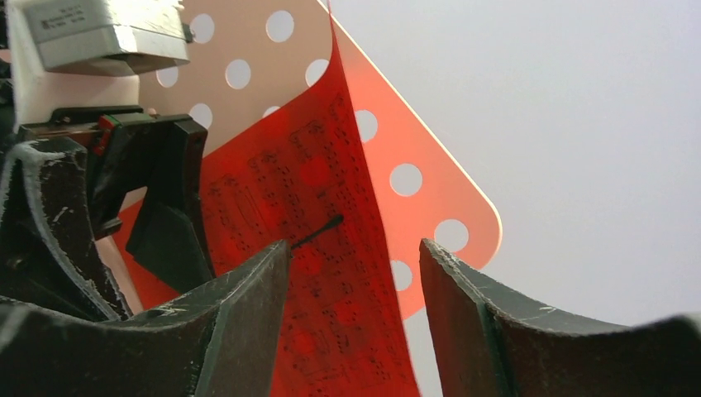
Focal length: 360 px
- the spot at 205,20 or the spot at 127,66 nearer to camera
= spot at 127,66
- the spot at 172,258 or the spot at 251,288 nearer to camera
= spot at 251,288
- the spot at 241,135 or the spot at 500,372 nearer to camera
= spot at 500,372
- Depth to the spot at 409,167, please. [millimetres] Number only.
= 229
